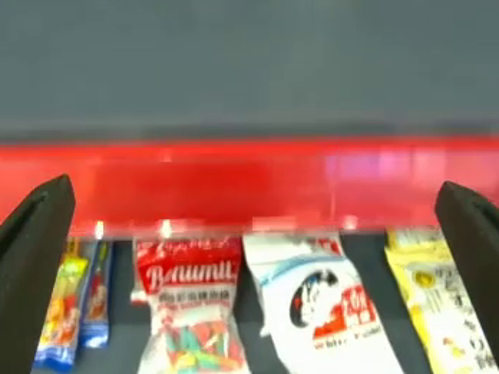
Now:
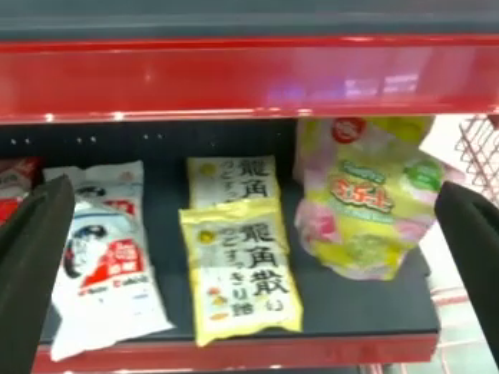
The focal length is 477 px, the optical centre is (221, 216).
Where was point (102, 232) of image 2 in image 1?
[332, 279]
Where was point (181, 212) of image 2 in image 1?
[387, 251]
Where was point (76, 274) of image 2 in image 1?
[304, 324]
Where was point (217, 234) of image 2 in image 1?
[434, 276]
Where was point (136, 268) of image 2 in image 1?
[370, 318]
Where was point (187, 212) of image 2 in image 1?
[392, 251]
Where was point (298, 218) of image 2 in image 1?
out of view
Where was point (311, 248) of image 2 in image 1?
out of view
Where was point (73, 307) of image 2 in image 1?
[309, 361]
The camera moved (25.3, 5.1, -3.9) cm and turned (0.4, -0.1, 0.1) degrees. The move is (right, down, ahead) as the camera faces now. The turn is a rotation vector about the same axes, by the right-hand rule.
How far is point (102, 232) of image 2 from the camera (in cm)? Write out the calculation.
Same point in image 1: (332, 279)
Lens distortion: small
Corrected for the turn = (332, 279) rotated by (-0.4, 0.1, -0.1) degrees = (333, 282)
Parallax in x = 333 − 102 = 231 px
Pixels from centre = 333 − 221 = 112 px
Depth = (focal length × move right − pixels from centre × move ahead) ÷ parallax = (477 × 25.3 − 112 × (-3.9)) ÷ 231 = (12068.1 − (-436.8)) ÷ 231 = 12504.9 ÷ 231 = 54.1 cm
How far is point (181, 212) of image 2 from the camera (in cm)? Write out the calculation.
Same point in image 1: (387, 251)
Lens distortion: small
Corrected for the turn = (387, 251) rotated by (-0.4, 0.1, -0.1) degrees = (388, 254)
Parallax in x = 388 − 181 = 207 px
Pixels from centre = 388 − 221 = 167 px
Depth = (focal length × move right − pixels from centre × move ahead) ÷ parallax = (477 × 25.3 − 167 × (-3.9)) ÷ 207 = (12068.1 − (-651.3)) ÷ 207 = 12719.4 ÷ 207 = 61.4 cm
